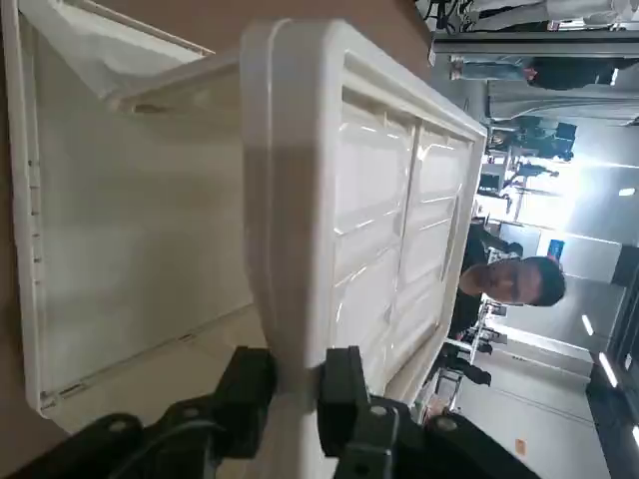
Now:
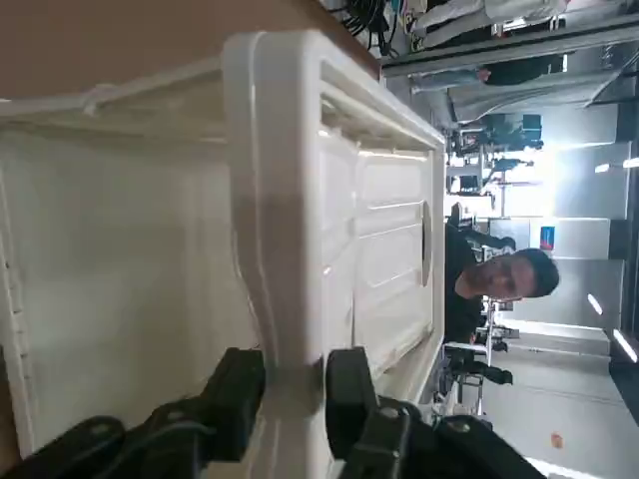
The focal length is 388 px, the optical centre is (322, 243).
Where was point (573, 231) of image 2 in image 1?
[582, 249]
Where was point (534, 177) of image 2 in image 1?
[556, 188]
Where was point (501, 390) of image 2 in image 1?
[477, 390]
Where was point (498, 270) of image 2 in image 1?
[506, 274]
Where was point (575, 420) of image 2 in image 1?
[542, 431]
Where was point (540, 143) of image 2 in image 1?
[570, 154]
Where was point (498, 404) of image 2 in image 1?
[472, 402]
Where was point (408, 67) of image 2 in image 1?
[459, 45]
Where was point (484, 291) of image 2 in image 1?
[487, 292]
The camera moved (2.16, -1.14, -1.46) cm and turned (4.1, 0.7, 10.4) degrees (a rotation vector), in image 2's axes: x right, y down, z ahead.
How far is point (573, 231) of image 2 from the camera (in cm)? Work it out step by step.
Match in image 1: (582, 249)
Lens distortion: small
With the camera's turn undone = (582, 249) rotated by (-4.1, -0.7, -10.4) degrees = (574, 230)
Disparity in x = 574 - 573 = 1 px, too small to triangulate
Estimated depth ≈ 636.3 cm
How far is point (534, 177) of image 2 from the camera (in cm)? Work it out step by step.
Match in image 1: (556, 188)
Lens distortion: small
With the camera's turn undone = (556, 188) rotated by (-4.1, -0.7, -10.4) degrees = (536, 176)
Disparity in x = 536 - 534 = 2 px, too small to triangulate
Estimated depth ≈ 653.4 cm
